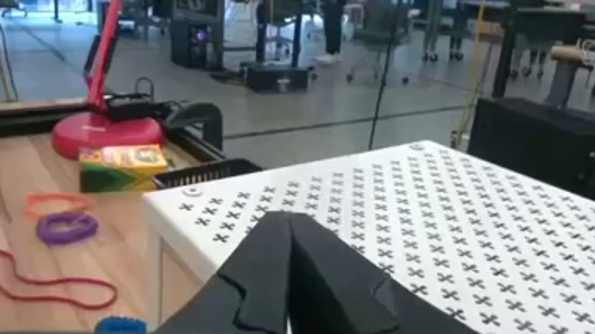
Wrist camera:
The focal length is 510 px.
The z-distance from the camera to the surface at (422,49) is 4.5 metres.
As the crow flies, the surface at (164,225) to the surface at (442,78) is 4.4 metres.
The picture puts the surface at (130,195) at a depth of 0.5 metres.
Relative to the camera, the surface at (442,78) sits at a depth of 4.3 metres.
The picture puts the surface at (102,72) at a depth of 0.7 metres.
